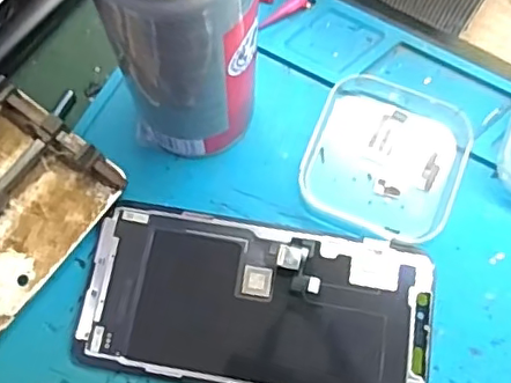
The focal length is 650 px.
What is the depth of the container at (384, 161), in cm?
28.1
